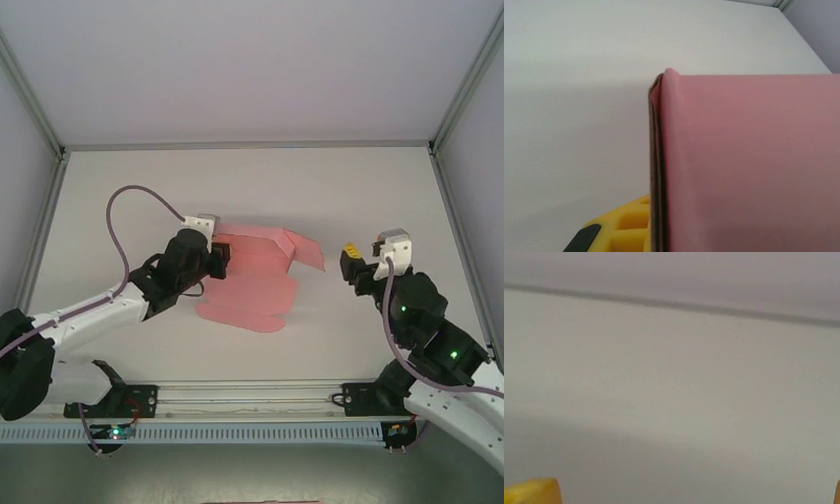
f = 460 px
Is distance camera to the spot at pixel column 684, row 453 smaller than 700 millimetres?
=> yes
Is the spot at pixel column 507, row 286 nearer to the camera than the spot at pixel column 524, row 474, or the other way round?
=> the spot at pixel column 524, row 474
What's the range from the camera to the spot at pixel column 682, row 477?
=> 450 millimetres
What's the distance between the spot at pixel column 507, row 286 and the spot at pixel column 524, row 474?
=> 434 millimetres
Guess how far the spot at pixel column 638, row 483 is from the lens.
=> 446 millimetres
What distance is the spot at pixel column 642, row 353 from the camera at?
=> 596 millimetres
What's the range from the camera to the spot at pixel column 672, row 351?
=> 597 millimetres
